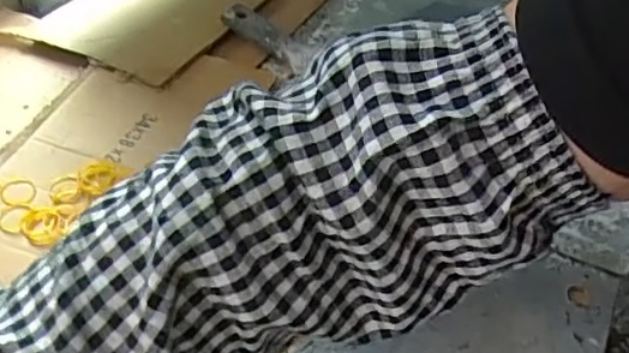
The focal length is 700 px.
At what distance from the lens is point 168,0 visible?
2.323ft

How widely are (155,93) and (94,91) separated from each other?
0.057 m

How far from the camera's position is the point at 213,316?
286mm

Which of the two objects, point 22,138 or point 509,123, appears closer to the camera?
point 509,123

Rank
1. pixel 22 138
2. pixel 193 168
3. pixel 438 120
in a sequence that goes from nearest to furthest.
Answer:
1. pixel 438 120
2. pixel 193 168
3. pixel 22 138

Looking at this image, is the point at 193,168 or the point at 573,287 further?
the point at 573,287

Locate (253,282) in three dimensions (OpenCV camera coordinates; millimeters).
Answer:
(-24, 42, 275)

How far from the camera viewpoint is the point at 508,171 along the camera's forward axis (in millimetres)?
253

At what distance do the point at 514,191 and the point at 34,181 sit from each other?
0.434m

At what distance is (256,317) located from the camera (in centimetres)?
27.8

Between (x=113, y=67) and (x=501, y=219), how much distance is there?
489mm

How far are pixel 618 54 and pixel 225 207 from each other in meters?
0.153

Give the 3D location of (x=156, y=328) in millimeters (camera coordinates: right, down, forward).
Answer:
(-60, 57, 264)

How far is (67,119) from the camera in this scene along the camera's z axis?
2.010 feet

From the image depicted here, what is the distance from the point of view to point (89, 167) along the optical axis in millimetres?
568

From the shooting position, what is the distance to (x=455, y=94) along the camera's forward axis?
10.03 inches

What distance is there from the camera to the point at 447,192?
0.830ft

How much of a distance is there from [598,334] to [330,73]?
1.065ft

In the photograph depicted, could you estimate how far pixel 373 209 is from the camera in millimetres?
257

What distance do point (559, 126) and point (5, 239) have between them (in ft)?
1.420

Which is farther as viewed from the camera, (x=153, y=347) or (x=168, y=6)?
(x=168, y=6)

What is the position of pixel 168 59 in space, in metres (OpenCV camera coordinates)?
(-0.141, -0.113, 0.671)

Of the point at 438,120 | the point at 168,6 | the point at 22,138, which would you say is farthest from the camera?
the point at 168,6
